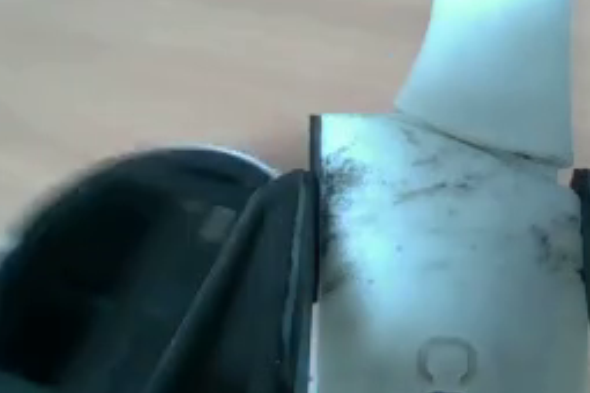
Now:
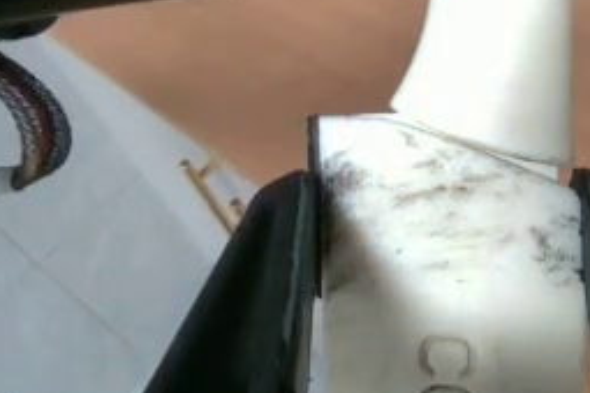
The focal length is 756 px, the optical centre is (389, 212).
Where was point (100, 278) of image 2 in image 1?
out of view
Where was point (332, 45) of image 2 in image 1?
out of view
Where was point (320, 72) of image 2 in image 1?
out of view
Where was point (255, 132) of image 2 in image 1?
out of view
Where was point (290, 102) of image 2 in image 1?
out of view
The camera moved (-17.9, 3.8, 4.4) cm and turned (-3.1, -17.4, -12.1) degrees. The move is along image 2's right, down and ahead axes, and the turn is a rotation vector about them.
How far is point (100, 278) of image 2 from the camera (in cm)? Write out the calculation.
Match in image 1: out of view, so can't triangulate
Depth by eye ≈ 122.2 cm
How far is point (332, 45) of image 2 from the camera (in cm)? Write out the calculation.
Match in image 1: out of view, so can't triangulate
Depth by eye ≈ 71.1 cm
